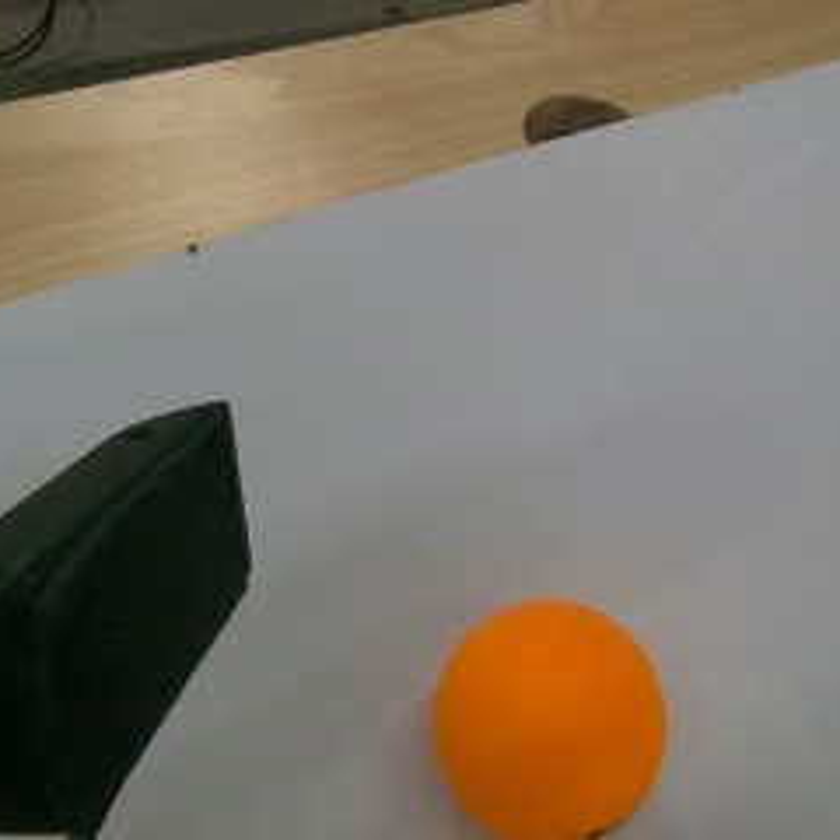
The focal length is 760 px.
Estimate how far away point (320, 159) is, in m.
0.26
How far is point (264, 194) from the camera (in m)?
0.24
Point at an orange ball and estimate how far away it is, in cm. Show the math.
Pixel: (547, 701)
Edge pixels: (435, 719), (663, 719)
Span in the image = 663 - 435 = 228 px
True span ≈ 3.8 cm
Depth = focal length · true span / span in the image = 760 · 3.8 / 228 = 12.7 cm
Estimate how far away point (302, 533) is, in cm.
16.3
